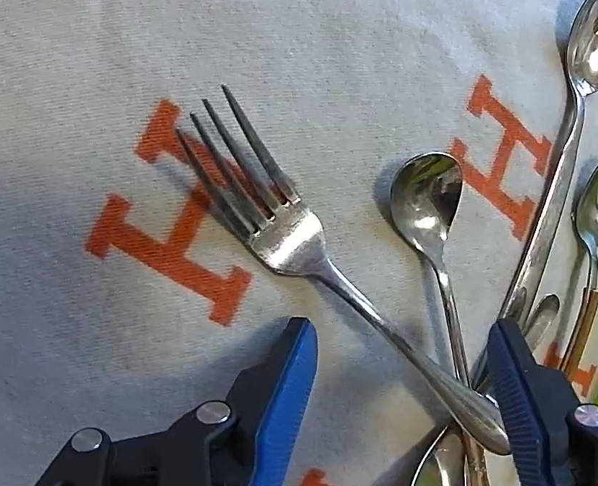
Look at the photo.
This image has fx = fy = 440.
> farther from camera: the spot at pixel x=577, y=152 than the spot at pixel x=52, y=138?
yes
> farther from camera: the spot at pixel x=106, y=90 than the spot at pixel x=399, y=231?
no
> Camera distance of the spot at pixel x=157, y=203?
11.3 cm
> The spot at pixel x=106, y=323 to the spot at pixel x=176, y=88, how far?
6.5 cm
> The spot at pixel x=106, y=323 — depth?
11.1 cm
